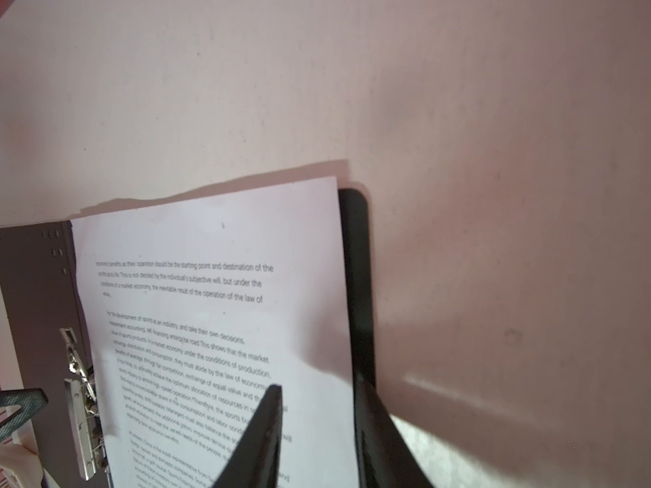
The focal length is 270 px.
Prompt: please estimate depth for pixel (473, 187)
(in mm) Roughly is fine. Just the number.
Response: 74

Prompt: Of pixel (521, 462) and the files near (211, 303), which one is farther from the camera?
Response: files near (211, 303)

Prompt: Estimate the distance that separates the open folder near (30, 295) and the files near (211, 303). (in mm) Roughly is fine. Just the number.
Response: 300

Prompt: Along the viewing direction, how far away is the metal clip near (81, 405)? (in mm) Roughly is fine. Just the number.
Response: 219

Prompt: Compute the depth of pixel (412, 362) in camera coordinates. (in mm) Roughly is fine. Just the number.
Response: 89

Prompt: Work out how far the metal clip near (81, 405) is from pixel (52, 459). (in mm) Roughly is fine. Just the number.
Response: 227

Prompt: depth from camera for pixel (52, 459)
(in mm) Roughly is fine. Just the number.
Response: 335

